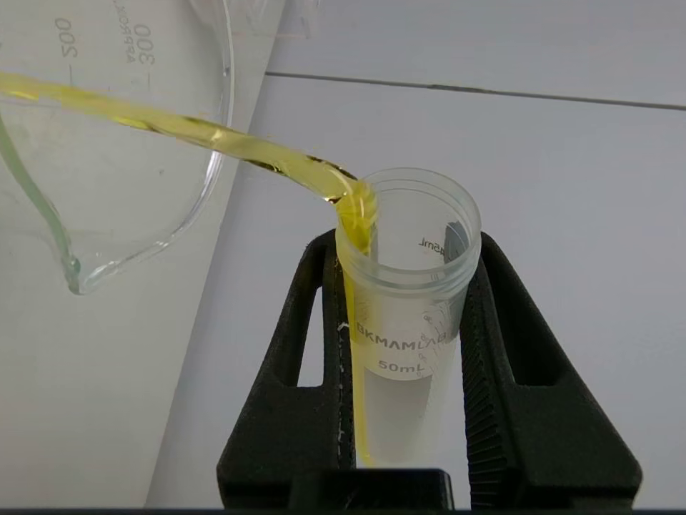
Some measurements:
Which one's further back, the surface at x=660, y=234 or the surface at x=157, y=167?
a: the surface at x=660, y=234
b: the surface at x=157, y=167
Answer:
a
For my depth test, please say which of the surface at x=649, y=395 and the surface at x=61, y=186 is the farther object.
a: the surface at x=649, y=395
b: the surface at x=61, y=186
Answer:
a
Camera distance of the surface at x=519, y=190?
a: 36.9 centimeters
b: 308.4 centimeters
c: 151.9 centimeters
d: 74.8 centimeters
Answer:
a
How far away from the viewer does the surface at x=660, y=256 sit?
a: 33.6 centimeters
b: 16.4 centimeters
Answer:
a
The surface at x=612, y=284: less than 50 centimeters from camera?
a: Yes
b: No
Answer:
a
